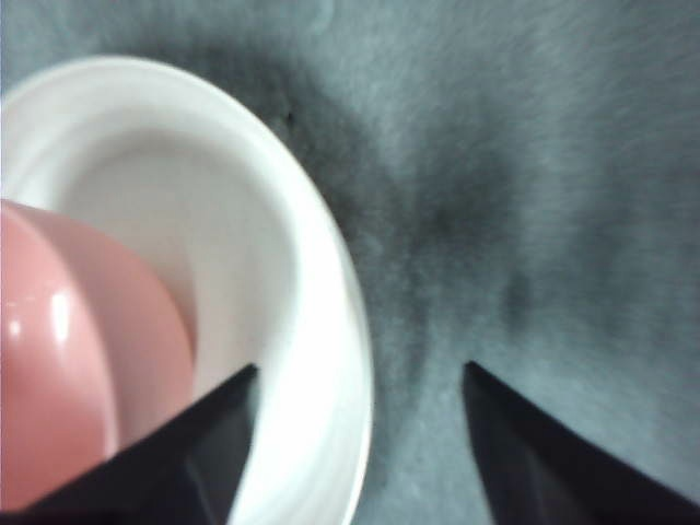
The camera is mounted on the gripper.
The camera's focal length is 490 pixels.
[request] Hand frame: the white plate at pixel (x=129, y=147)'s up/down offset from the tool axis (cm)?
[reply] up 4.3
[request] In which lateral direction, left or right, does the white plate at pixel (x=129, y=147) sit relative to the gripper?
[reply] left
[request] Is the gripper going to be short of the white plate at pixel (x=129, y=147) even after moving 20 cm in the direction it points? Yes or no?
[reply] no
